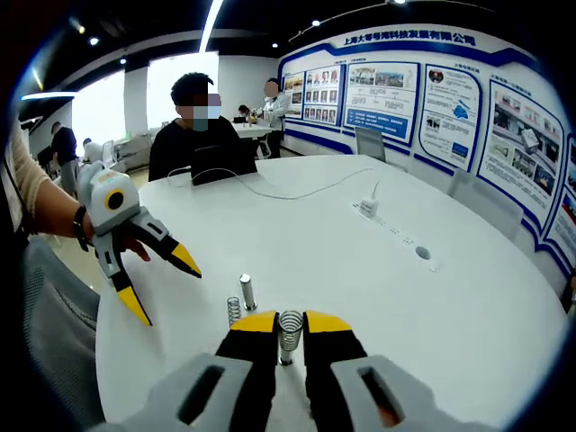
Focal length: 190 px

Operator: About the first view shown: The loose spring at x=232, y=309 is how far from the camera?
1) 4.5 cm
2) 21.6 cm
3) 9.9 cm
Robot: 2)
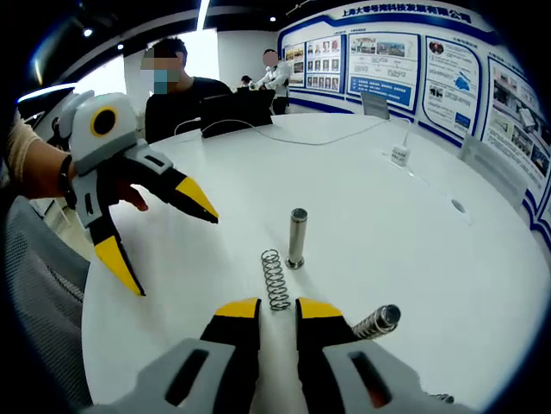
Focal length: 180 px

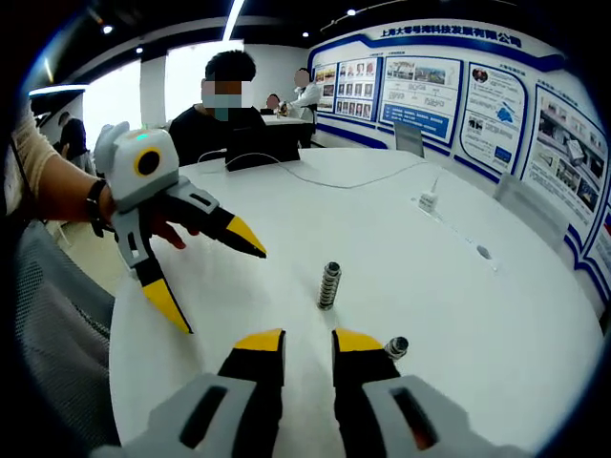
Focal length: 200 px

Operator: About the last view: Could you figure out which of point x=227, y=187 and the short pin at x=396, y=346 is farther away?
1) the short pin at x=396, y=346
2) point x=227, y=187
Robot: 2)
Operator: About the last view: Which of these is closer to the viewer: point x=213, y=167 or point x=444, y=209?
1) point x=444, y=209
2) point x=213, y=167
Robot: 1)
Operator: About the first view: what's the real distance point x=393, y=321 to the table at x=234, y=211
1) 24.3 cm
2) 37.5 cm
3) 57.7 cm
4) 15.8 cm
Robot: 2)
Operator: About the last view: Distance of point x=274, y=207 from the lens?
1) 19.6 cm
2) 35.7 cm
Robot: 2)
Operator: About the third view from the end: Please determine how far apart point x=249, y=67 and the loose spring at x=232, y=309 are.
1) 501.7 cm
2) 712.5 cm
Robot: 1)
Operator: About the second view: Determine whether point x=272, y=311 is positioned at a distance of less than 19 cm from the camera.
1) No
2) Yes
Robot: 2)
